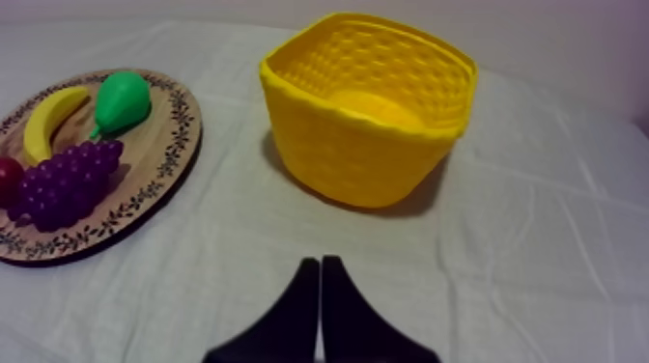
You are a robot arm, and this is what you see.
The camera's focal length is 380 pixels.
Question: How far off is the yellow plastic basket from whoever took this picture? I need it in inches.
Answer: 18.2 inches

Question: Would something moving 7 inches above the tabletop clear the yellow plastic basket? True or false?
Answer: True

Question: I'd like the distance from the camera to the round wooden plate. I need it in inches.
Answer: 13.7 inches

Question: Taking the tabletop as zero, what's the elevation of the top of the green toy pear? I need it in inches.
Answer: 2.1 inches

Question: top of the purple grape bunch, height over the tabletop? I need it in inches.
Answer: 2.0 inches

